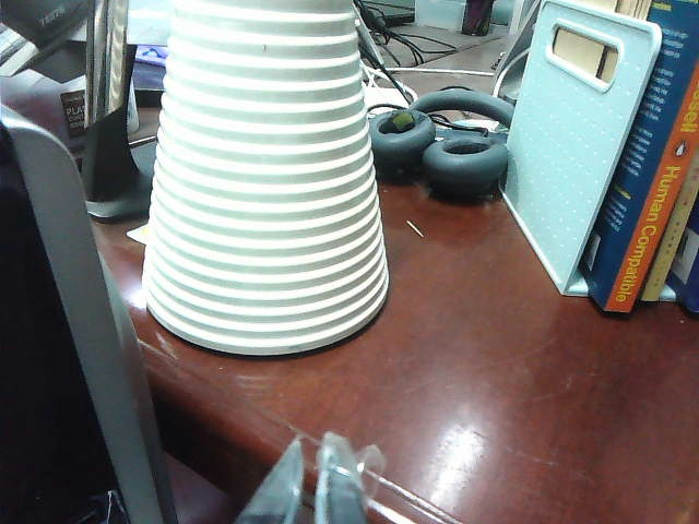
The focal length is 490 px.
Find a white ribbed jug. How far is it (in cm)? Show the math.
Position in the image: (268, 176)
Edges: (153, 178), (374, 178)
Apparent span = 374 - 153 = 221 px
True span ≈ 12.7 cm
Depth = focal length * true span / apparent span = 490 * 12.7 / 221 = 28.2 cm
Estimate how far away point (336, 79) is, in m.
0.253
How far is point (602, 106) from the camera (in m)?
0.331
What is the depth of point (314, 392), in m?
0.278
